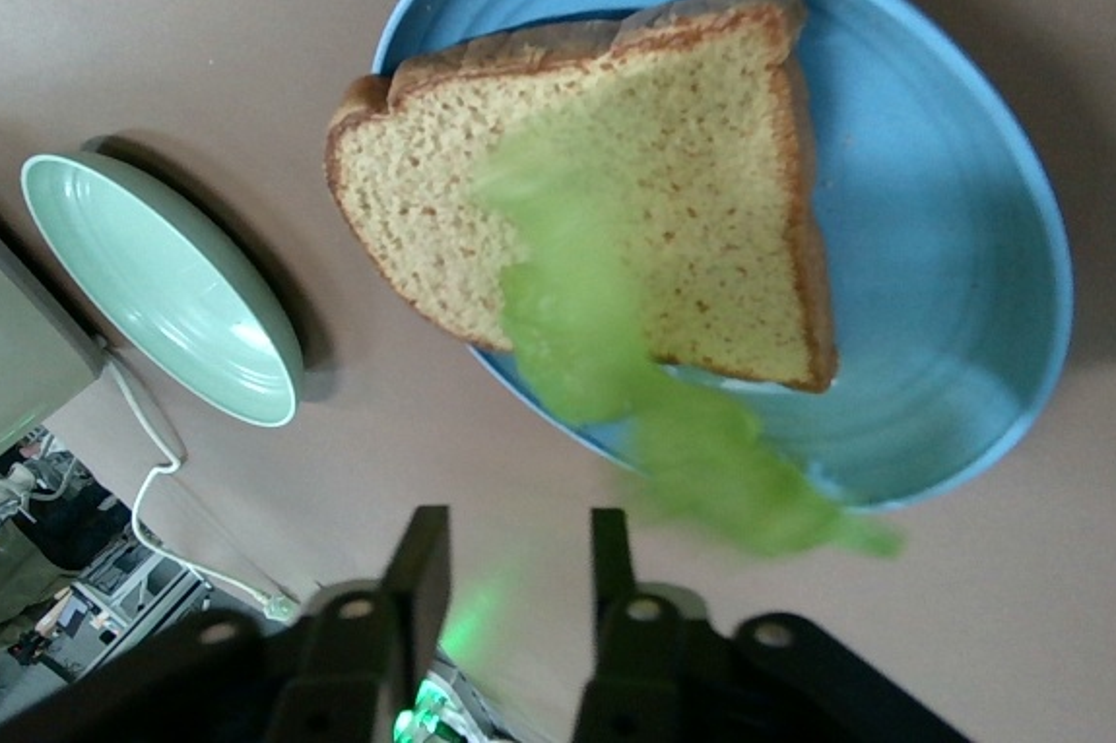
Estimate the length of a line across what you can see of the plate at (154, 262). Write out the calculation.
True span ≈ 18.8 cm
Edge pixels: (46, 155), (295, 405)
Span in pixels = √((295 - 46)² + (405 - 155)²) = 353 px
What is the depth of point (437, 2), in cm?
20.4
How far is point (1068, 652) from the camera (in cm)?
26.6
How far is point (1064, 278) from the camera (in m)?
0.153
